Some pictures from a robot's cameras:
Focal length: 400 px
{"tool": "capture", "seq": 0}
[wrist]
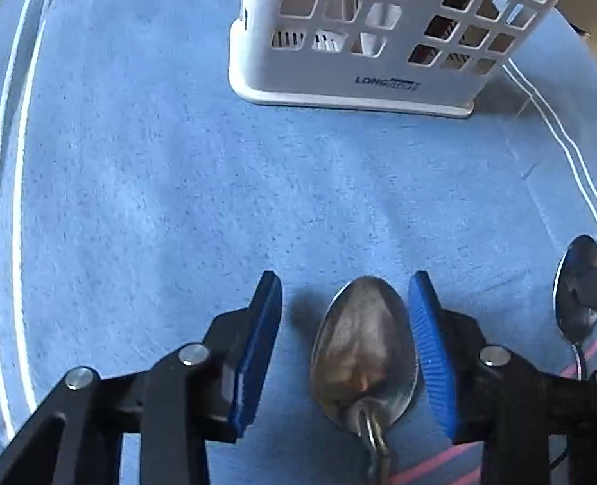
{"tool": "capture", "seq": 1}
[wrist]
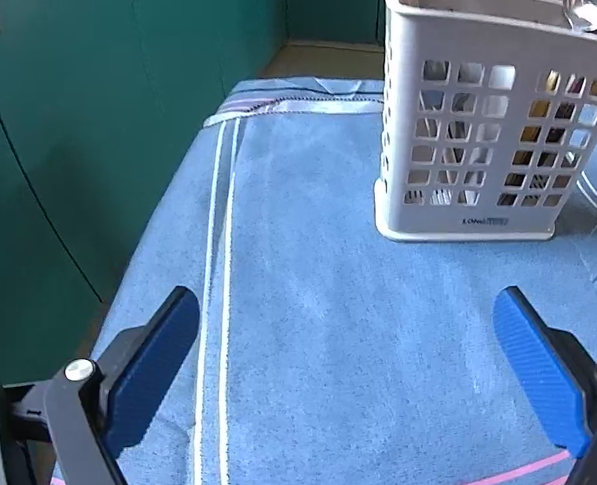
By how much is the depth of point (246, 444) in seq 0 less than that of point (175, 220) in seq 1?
6.6 in.
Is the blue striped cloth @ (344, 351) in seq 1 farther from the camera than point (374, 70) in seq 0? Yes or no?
Yes.
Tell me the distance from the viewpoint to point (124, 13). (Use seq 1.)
Around 24.3 in.
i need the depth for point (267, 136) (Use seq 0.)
Around 6.6 in.
